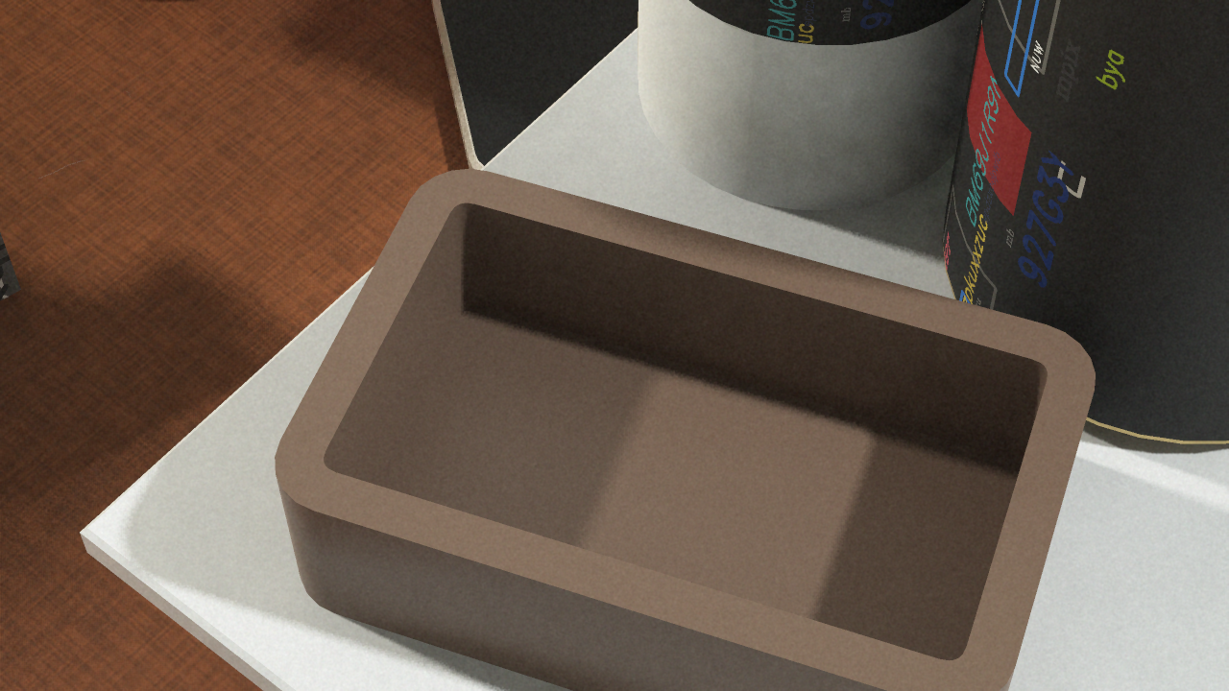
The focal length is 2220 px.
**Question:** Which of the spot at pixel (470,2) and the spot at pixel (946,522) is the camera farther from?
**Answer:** the spot at pixel (470,2)

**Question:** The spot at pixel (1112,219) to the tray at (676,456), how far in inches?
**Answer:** 3.0 inches

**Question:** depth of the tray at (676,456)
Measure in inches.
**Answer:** 13.5 inches

